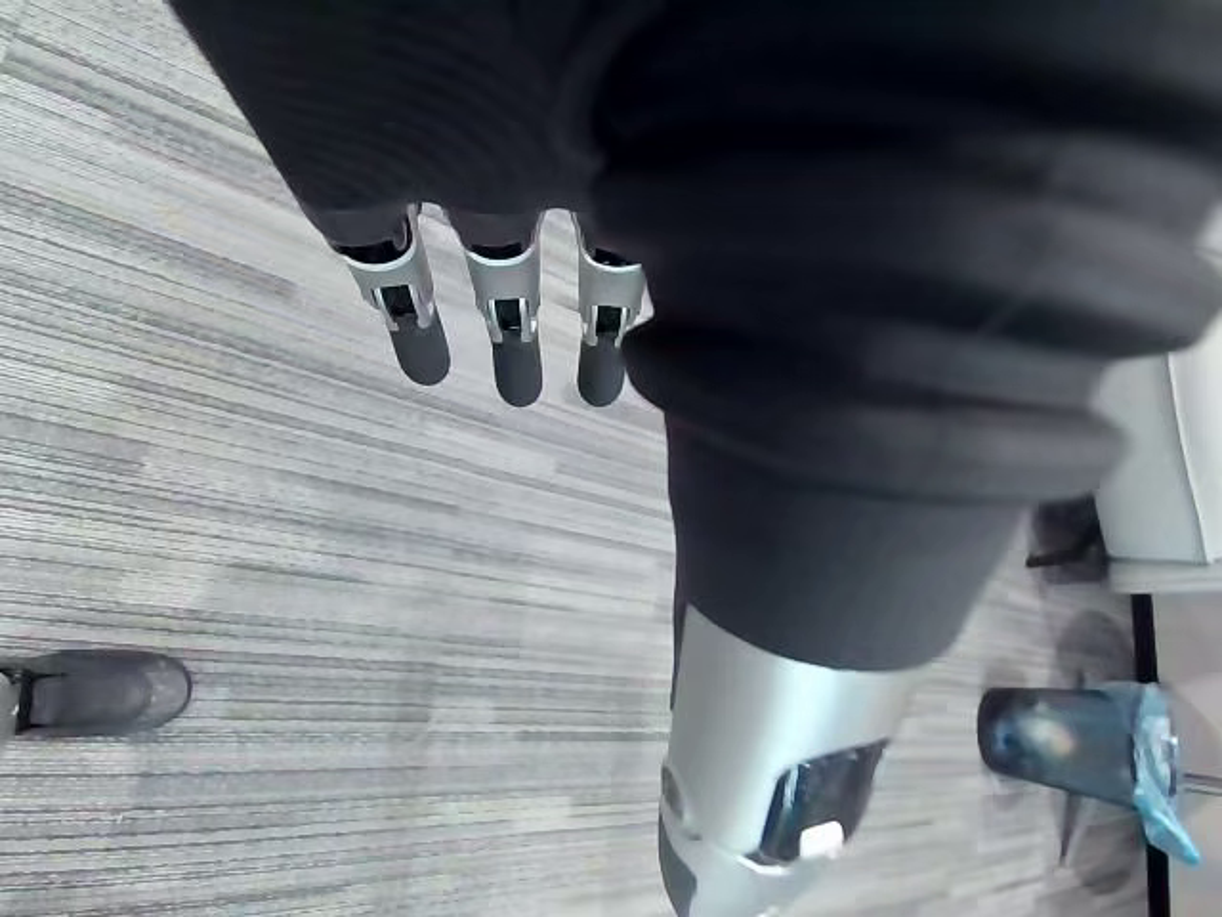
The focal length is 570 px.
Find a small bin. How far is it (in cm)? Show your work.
Position in the image: (1077, 742)
Edge pixels: (1082, 795), (1136, 683)
Size in pixels = √((1136 - 1082)² + (795 - 683)²) = 124 px
Real size ≈ 23.7 cm
Depth = focal length · real size / size in pixels = 570 · 23.7 / 124 = 108.9 cm
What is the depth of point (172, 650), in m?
0.470
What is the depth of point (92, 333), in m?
0.468
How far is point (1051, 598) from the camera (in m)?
1.372
